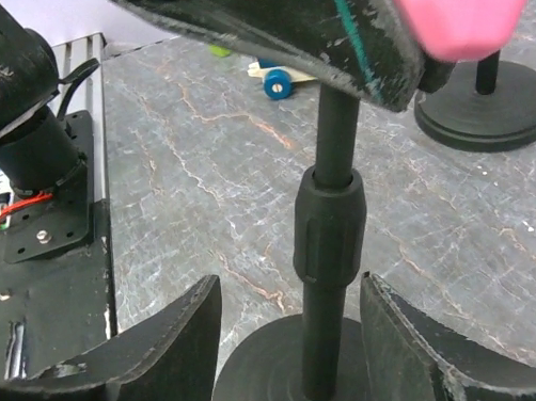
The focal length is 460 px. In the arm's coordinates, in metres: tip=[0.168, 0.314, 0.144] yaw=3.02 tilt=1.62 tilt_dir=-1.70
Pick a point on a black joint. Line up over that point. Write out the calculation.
Black joint: at (330, 210)
Spot straight below the gripper: (306, 344)
Offset right in the image ≈ 0.015 m
Offset up in the image ≈ 0.011 m
Image right, in the arm's axes = (cos(yaw), sin(yaw)) = (cos(3.02), sin(3.02)) = (-0.993, 0.121)
Image up, in the arm's axes = (-sin(yaw), cos(yaw)) = (-0.121, -0.993)
Move = offset right * image right + offset up * image up = 0.015 * (-0.993, 0.121) + 0.011 * (-0.121, -0.993) = (-0.016, -0.009) m
Goal = tip + move = (0.168, 0.314) + (-0.016, -0.009) = (0.152, 0.305) m
Length of the move = sqrt((-0.016)^2 + (-0.009)^2) = 0.018 m
Already lined up (within 0.02 m)? 0.018 < 0.02, so yes
